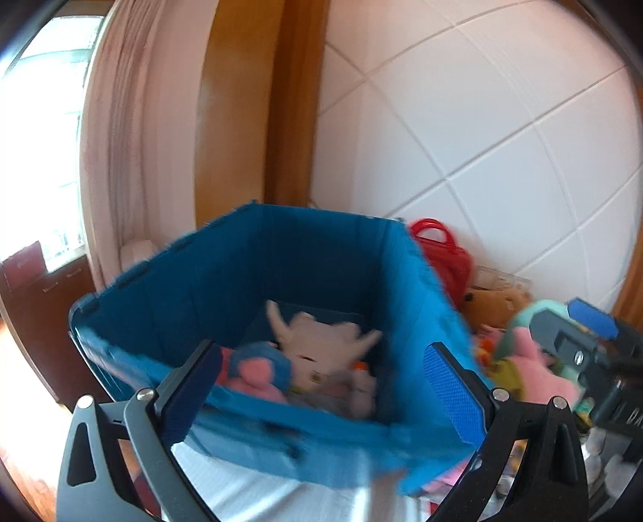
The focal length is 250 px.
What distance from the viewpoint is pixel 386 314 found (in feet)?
1.645

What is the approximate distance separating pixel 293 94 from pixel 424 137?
1.379ft

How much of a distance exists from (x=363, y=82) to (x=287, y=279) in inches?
26.76

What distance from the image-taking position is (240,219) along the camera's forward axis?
53.7 centimetres

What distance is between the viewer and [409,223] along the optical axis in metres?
0.766

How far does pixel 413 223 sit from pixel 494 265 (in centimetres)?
35.6

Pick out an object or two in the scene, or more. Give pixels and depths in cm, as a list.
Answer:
- white plush animal [322,345]: 46.4 cm
- deep blue plastic bin [322,257]: 68.3 cm
- pink-and-blue plush toy [257,370]: 29.6 cm

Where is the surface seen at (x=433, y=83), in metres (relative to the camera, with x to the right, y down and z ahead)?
(0.353, -0.594, 0.546)

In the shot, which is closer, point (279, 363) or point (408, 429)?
point (408, 429)

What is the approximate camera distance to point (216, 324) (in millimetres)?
462

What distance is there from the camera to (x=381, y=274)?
0.639m

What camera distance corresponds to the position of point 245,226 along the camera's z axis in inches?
22.28

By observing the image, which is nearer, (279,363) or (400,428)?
(400,428)

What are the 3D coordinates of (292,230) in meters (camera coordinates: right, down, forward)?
(-0.078, -0.114, 0.665)

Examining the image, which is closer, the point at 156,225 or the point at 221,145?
the point at 221,145

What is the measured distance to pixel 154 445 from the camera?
0.043 metres

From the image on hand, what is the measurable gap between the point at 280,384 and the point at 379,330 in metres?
0.276

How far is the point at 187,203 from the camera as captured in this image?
1.038 meters
